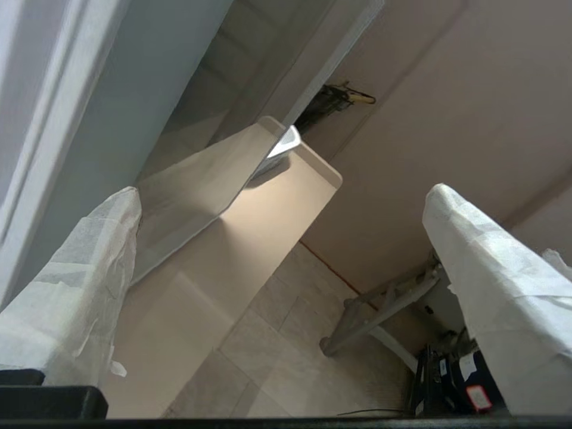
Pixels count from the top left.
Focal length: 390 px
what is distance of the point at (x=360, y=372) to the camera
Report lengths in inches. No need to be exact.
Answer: 79in.
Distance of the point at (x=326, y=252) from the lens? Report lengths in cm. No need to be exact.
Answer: 232cm.
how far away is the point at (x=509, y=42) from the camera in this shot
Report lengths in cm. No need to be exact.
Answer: 169cm.
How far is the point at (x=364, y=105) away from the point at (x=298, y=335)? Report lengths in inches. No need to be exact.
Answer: 45in.
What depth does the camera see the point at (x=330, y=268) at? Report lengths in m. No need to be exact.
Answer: 2.39m.
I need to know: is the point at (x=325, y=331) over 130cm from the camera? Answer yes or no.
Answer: Yes.
